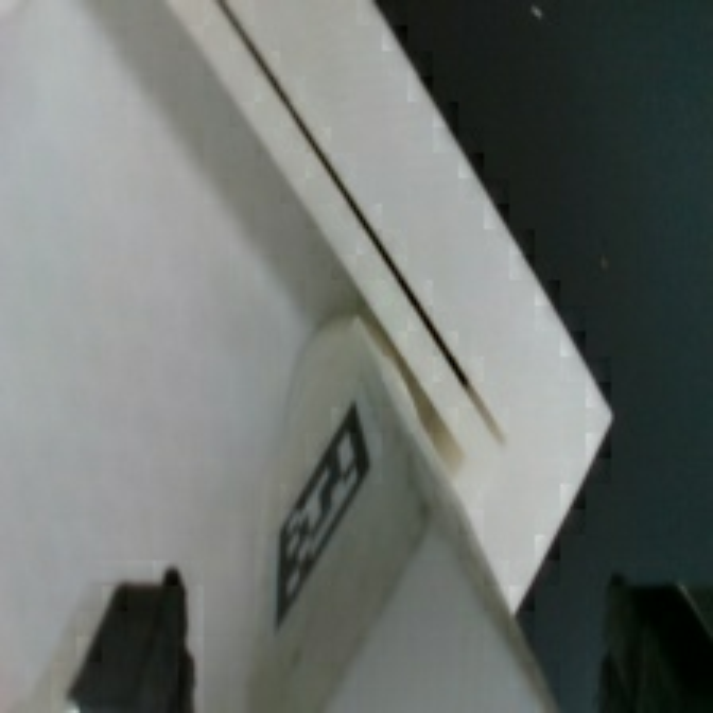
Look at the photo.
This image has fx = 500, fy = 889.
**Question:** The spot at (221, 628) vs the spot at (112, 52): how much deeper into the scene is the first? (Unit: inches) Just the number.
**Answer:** 0.9

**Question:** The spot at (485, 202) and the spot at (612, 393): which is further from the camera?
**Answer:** spot at (612, 393)

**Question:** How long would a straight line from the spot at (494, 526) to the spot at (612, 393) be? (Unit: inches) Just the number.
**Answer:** 2.3

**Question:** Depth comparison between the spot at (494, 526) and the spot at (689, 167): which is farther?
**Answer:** spot at (689, 167)

